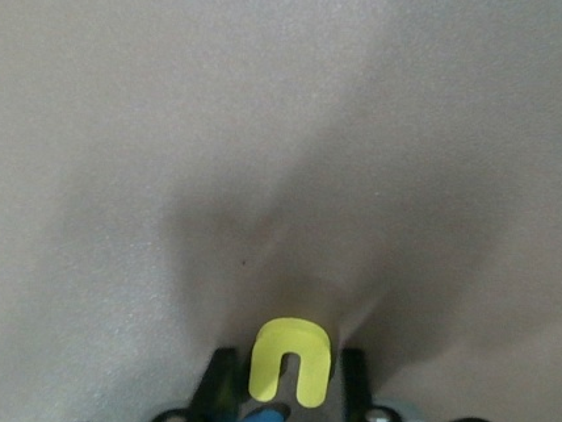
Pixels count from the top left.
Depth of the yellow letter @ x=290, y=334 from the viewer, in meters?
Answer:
0.146 meters
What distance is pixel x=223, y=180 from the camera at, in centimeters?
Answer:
14.5 centimeters
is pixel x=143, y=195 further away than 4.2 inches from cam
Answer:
yes
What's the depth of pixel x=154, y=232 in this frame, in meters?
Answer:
0.151 meters
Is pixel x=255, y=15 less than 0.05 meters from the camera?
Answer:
no
